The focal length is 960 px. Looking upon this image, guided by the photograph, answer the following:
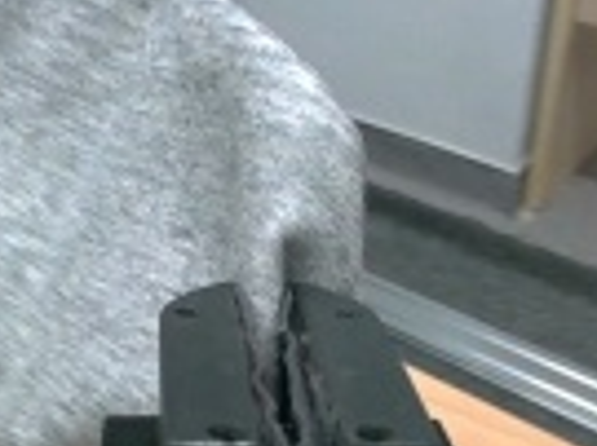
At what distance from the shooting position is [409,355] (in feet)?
4.34

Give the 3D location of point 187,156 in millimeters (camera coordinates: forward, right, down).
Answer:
(144, -17, -10)

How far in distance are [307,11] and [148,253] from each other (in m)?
1.51

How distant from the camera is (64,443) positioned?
5.38 inches

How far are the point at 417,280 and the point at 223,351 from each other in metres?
1.36

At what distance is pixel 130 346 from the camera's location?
13.6cm

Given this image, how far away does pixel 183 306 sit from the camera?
4.20 inches

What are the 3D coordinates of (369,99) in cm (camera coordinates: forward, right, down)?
(162.7, 11.0, -20.0)

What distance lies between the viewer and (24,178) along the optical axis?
15.9 centimetres

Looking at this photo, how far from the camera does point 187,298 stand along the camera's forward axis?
4.32 inches

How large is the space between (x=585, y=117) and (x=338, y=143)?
153.1 cm

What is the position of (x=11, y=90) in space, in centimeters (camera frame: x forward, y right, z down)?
(16.4, -5.0, -2.3)

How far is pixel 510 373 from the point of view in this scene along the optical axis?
1279 mm

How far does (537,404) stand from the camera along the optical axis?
4.067ft

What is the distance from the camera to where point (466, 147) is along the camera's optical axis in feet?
5.12
